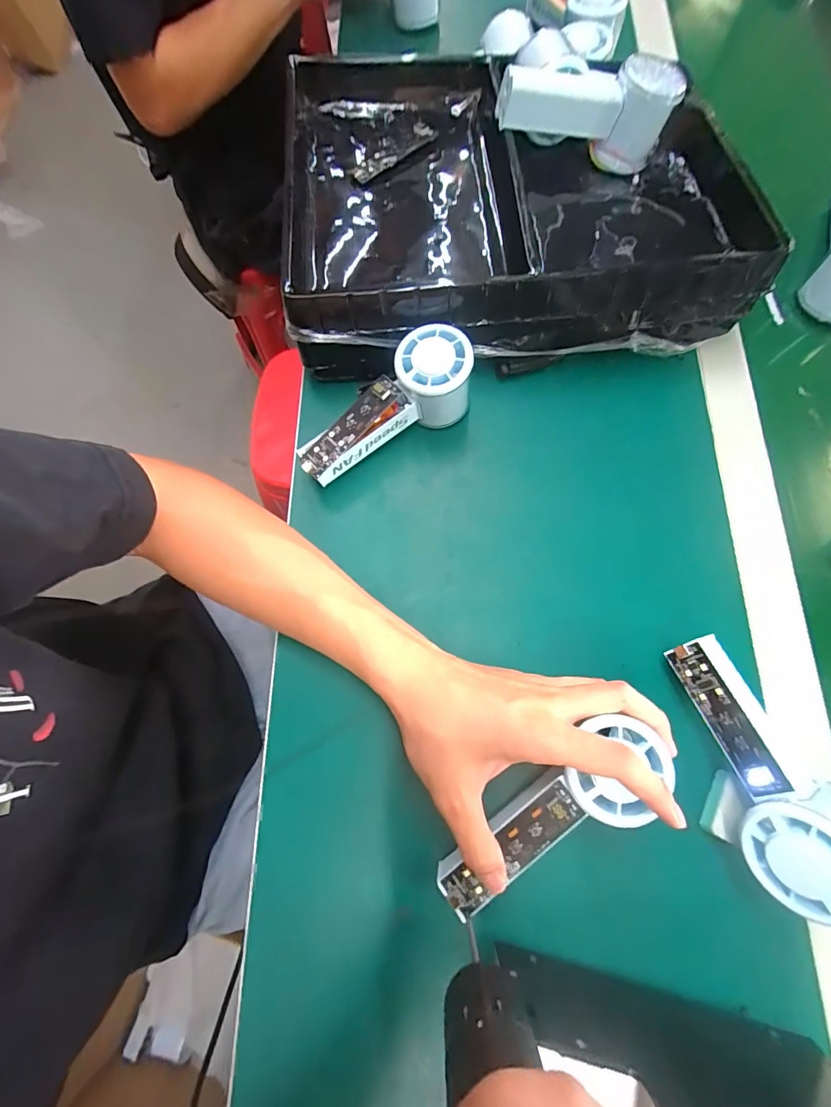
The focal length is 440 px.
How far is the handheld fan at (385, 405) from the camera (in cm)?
34.3
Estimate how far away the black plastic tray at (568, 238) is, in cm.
39.0
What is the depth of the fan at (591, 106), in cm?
38.4
